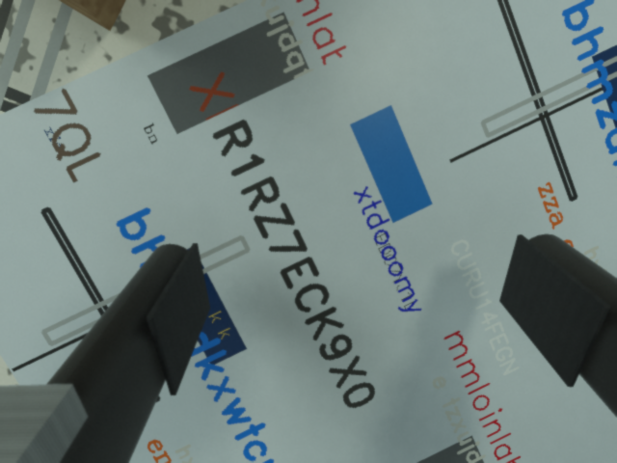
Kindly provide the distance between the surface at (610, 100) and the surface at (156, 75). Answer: 13.0 cm.
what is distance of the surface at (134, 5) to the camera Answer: 8.9 cm.
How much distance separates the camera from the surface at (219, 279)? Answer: 9.8 cm.
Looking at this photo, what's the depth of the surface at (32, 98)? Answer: 9.0 cm.
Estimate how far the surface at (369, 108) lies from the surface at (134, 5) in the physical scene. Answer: 6.7 cm.
